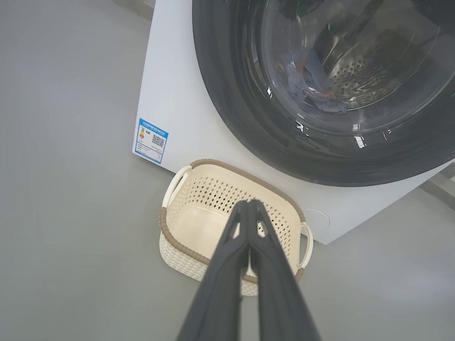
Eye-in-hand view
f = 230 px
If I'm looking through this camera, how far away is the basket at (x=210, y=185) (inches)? around 22.1 in
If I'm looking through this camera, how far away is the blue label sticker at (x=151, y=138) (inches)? around 20.9 in
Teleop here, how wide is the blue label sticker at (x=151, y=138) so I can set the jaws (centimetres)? around 7.0 cm
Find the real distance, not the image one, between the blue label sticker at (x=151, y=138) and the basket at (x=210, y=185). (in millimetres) around 173 mm
